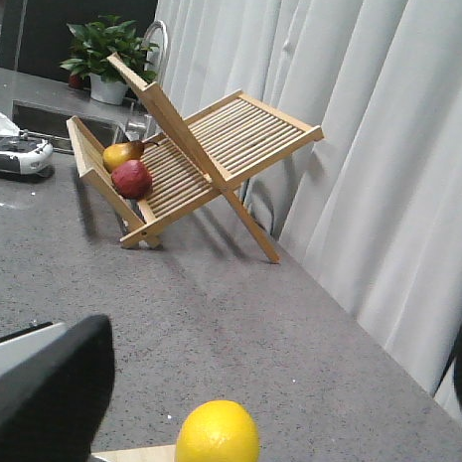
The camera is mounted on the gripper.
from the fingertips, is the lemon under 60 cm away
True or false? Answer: true
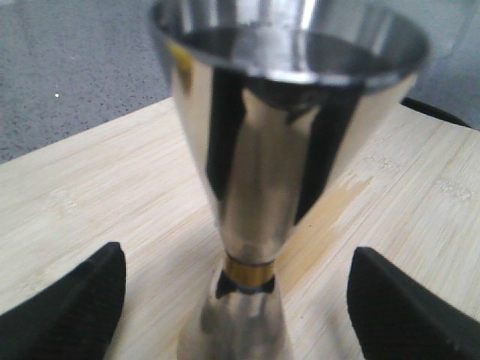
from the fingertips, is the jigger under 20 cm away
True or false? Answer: true
